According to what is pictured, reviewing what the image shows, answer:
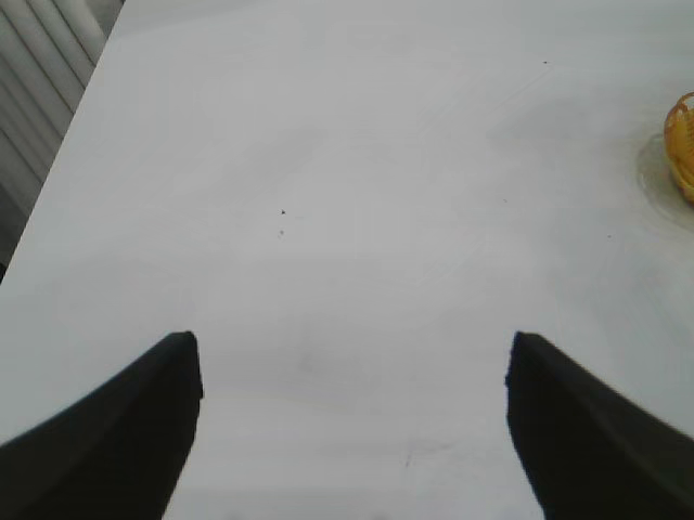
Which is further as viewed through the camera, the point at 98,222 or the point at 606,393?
the point at 98,222

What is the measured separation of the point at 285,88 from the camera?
52.2 cm

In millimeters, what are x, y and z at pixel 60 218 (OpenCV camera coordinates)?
(-230, -21, 441)

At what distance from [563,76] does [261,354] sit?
1.217 ft

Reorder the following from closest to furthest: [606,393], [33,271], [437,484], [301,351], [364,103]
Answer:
[606,393], [437,484], [301,351], [33,271], [364,103]

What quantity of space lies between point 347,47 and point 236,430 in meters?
0.38

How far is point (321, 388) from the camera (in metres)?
0.35

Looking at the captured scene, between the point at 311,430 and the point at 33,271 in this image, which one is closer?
the point at 311,430

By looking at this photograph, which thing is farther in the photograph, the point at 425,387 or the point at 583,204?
the point at 583,204

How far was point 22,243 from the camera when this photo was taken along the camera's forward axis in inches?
16.88

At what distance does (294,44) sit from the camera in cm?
56.0

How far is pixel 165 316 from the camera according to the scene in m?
0.39

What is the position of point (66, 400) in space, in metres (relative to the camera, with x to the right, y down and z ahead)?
(-0.181, 0.098, 0.356)

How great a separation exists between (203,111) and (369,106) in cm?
15.0

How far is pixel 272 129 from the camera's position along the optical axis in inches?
19.30

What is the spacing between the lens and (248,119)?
49.9 cm

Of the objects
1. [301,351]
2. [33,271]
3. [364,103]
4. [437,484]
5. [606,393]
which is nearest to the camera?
[606,393]

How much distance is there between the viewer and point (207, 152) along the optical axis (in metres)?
0.48

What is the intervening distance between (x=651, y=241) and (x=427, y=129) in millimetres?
195

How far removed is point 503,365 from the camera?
358 millimetres

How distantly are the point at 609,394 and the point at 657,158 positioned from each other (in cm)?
42.3

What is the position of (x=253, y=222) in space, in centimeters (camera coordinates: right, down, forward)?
(-7.8, -1.8, 43.2)

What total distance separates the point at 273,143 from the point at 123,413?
1.347 ft
